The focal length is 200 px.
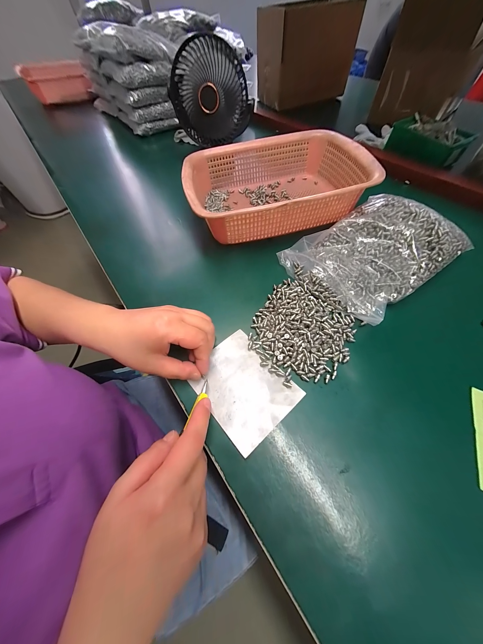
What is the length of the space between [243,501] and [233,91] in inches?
24.94

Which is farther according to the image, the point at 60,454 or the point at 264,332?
the point at 264,332

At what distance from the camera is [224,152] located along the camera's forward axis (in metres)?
0.390

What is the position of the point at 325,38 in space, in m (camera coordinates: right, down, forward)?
(0.238, -0.805, 0.581)

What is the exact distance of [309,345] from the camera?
246mm

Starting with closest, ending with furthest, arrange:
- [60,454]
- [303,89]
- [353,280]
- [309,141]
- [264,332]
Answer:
[60,454]
[264,332]
[353,280]
[309,141]
[303,89]

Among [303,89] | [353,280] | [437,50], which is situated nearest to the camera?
[353,280]

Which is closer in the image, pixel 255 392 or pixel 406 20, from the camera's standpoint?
pixel 255 392

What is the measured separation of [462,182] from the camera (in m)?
0.403

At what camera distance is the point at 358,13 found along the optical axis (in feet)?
1.815

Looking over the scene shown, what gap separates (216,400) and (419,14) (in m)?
0.892

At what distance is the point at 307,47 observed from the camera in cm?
59.5

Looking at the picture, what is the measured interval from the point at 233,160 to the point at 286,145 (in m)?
0.109

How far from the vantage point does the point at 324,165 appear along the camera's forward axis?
41.5 cm

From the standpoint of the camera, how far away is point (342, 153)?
1.204 feet

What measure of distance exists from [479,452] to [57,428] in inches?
15.36

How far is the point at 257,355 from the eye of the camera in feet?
0.811

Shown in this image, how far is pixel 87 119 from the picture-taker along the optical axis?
798 mm

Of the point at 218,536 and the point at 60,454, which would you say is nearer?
the point at 60,454

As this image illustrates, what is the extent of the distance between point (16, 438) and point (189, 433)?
0.423 ft

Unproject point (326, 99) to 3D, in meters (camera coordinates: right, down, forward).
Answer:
(0.289, -0.752, 0.691)

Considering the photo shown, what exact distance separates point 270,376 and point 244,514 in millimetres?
121

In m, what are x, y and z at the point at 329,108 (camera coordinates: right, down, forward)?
(0.313, -0.759, 0.727)
